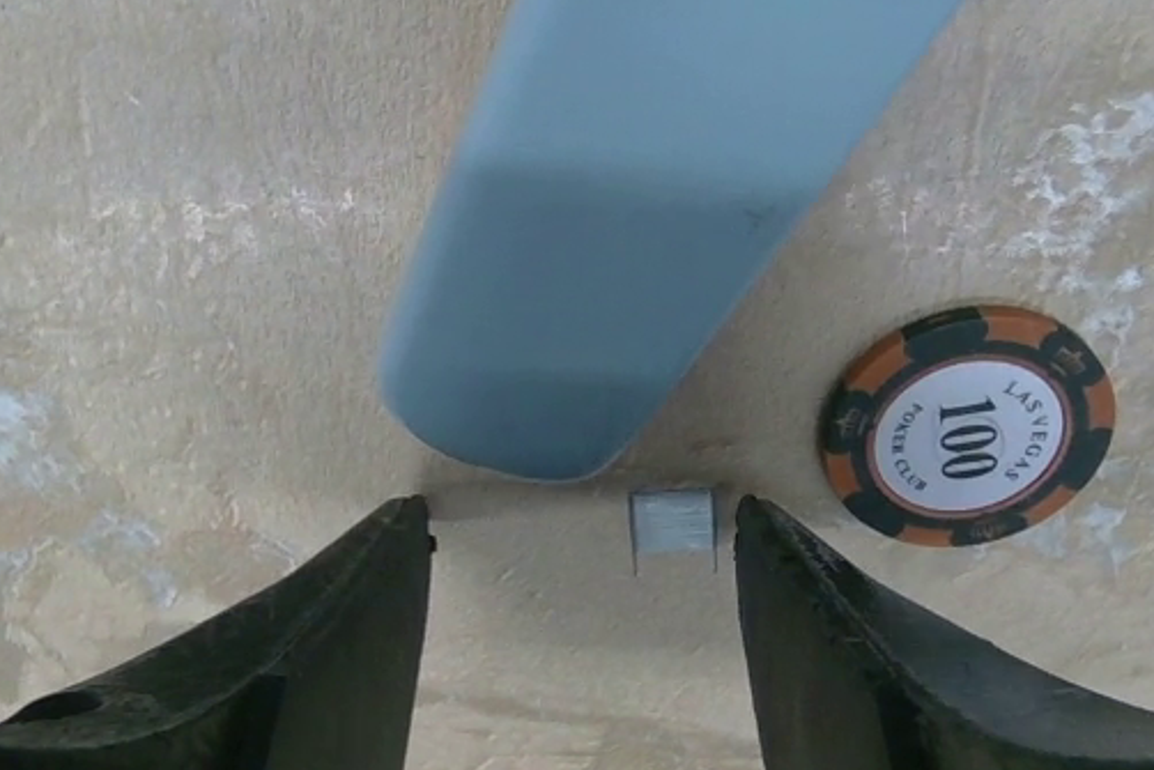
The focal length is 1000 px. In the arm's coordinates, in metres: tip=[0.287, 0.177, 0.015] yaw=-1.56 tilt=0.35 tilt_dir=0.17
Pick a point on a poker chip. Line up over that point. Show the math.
Poker chip: pixel (966, 426)
Spot straight below the gripper: (579, 538)
Error right in the picture ≈ 0.054 m
Error up in the picture ≈ 0.024 m
Picture right, in the arm's axes = (cos(yaw), sin(yaw)) = (cos(-1.56), sin(-1.56)) = (0.011, -1.000)
Picture up, in the arm's axes = (-sin(yaw), cos(yaw)) = (1.000, 0.011)
Move = error right × picture right + error up × picture up = 0.054 × (0.011, -1.000) + 0.024 × (1.000, 0.011) = (0.025, -0.054) m
Target = tip + move = (0.287, 0.177) + (0.025, -0.054) = (0.312, 0.123) m
Distance to move = √(0.025² + (-0.054)²) = 0.060 m
Lined up to begin with (within 0.02 m)? 0.060 ≥ 0.02, so no
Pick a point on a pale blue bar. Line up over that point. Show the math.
Pale blue bar: pixel (679, 134)
Spot straight below the gripper: (579, 538)
Error right in the picture ≈ 0.011 m
Error up in the picture ≈ 0.074 m
Picture right, in the arm's axes = (cos(yaw), sin(yaw)) = (cos(-1.56), sin(-1.56)) = (0.011, -1.000)
Picture up, in the arm's axes = (-sin(yaw), cos(yaw)) = (1.000, 0.011)
Move = error right × picture right + error up × picture up = 0.011 × (0.011, -1.000) + 0.074 × (1.000, 0.011) = (0.074, -0.010) m
Target = tip + move = (0.287, 0.177) + (0.074, -0.010) = (0.361, 0.167) m
Distance to move = √(0.074² + (-0.010)²) = 0.075 m
Lined up to begin with (within 0.02 m)? 0.075 ≥ 0.02, so no
